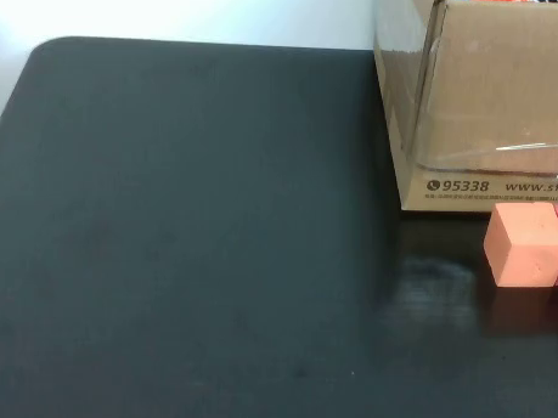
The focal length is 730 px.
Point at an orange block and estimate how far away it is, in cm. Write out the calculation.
Location: (528, 244)
Endpoints: (527, 203), (527, 286)
Span in the image = 286 − 203 = 83 px
Actual span ≈ 4.9 cm
Distance = focal length × actual span / span in the image = 730 × 4.9 / 83 = 43.1 cm
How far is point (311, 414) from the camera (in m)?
0.357
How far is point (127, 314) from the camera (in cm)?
39.4
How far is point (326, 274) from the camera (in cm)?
43.0
